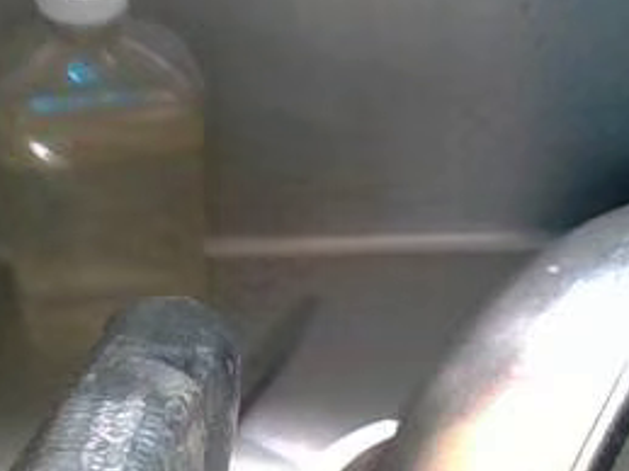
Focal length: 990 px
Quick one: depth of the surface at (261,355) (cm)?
39.7 cm

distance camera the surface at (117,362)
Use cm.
8.1 cm

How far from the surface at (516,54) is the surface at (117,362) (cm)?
33.7 cm

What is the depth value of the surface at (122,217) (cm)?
36.0 cm

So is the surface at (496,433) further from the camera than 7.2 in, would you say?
nope

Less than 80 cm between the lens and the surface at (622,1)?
yep

